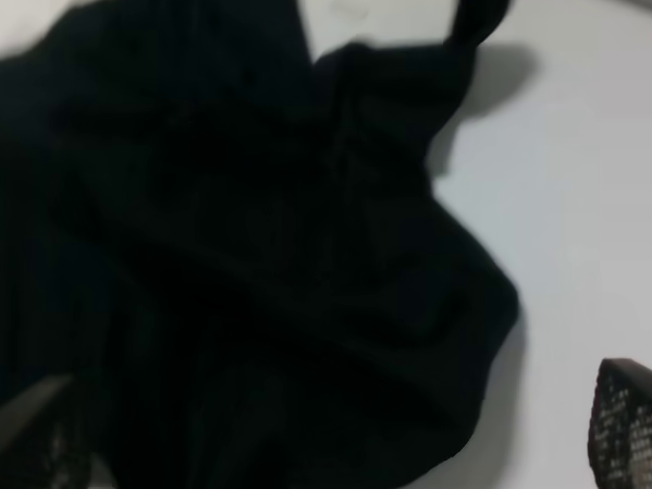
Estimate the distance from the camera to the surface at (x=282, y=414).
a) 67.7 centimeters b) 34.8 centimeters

b)

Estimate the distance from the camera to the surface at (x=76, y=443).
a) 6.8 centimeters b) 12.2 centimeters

b)

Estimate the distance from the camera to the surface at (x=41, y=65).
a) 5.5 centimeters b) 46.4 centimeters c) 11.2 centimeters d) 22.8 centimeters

b)

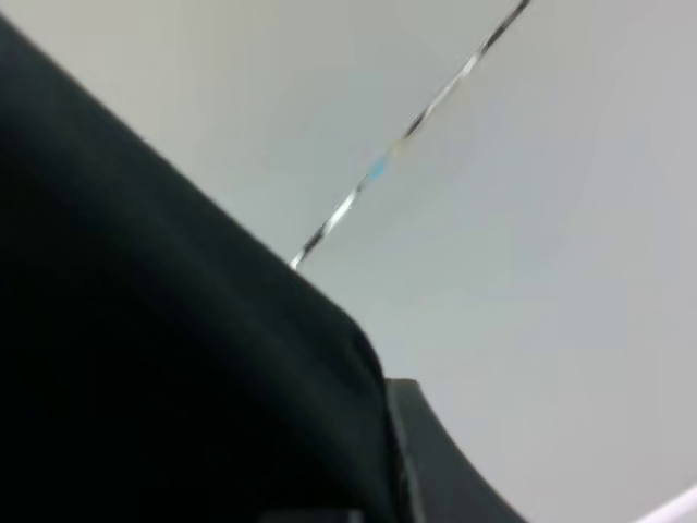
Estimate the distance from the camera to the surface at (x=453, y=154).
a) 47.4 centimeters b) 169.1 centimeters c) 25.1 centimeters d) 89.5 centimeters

a)

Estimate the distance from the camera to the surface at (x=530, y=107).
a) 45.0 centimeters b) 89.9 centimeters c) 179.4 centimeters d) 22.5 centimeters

a)

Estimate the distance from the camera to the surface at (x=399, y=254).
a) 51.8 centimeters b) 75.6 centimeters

a)

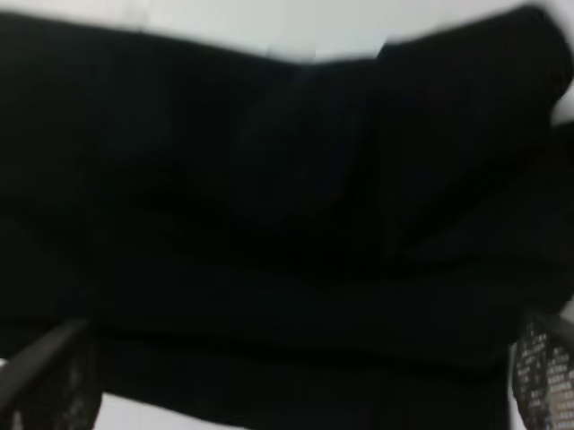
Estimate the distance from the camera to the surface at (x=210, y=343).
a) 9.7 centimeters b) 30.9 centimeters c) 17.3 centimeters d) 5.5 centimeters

b)

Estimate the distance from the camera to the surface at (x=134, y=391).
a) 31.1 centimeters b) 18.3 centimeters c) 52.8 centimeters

a)

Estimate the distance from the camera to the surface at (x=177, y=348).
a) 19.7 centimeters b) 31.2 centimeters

b)

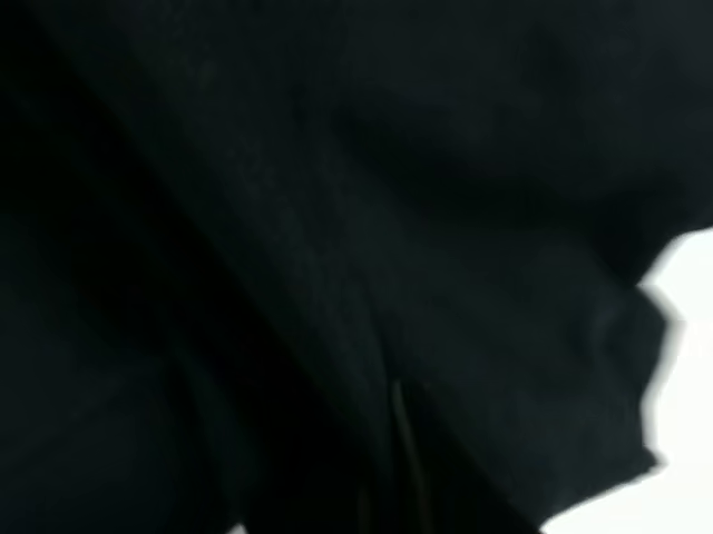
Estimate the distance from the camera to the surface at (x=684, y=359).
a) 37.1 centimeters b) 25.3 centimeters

b)

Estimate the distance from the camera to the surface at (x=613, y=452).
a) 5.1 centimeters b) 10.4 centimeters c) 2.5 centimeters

b)

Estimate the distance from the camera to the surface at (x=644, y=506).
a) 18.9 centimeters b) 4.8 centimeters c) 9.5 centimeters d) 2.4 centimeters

c)

